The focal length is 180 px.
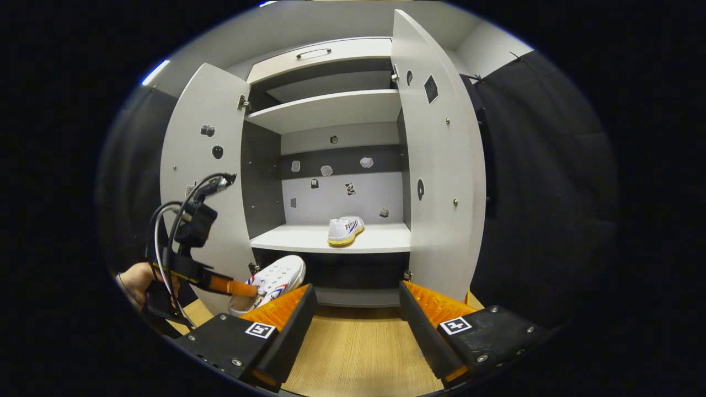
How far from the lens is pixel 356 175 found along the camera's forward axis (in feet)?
2.252

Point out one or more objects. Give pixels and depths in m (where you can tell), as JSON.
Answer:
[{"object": "shelf", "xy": [309, 240], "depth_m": 0.505}, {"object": "placed shoe", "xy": [345, 229], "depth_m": 0.449}, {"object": "wooden floor", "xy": [353, 353]}, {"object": "held shoe", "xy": [273, 278]}]

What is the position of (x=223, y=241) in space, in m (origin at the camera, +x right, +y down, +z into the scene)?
(-0.347, 0.117, 0.361)

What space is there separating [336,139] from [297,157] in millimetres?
191

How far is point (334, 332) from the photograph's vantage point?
1.389ft

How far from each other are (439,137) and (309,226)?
0.588 m

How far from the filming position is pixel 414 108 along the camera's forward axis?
27.4cm

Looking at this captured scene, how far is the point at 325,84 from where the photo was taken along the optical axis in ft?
1.767

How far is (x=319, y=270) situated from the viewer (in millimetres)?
656

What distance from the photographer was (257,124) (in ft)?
1.687

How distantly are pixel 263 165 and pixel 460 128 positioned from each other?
63.6cm

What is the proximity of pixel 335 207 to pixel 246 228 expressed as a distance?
364 millimetres

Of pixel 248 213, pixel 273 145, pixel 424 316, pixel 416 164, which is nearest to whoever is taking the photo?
pixel 424 316

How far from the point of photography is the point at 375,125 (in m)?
0.649

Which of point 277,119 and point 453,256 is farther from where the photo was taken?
point 277,119

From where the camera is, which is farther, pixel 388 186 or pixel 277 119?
pixel 388 186

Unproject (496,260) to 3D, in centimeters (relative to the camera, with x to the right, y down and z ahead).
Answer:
(88.7, 40.8, 76.7)

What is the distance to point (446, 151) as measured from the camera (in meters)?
0.178
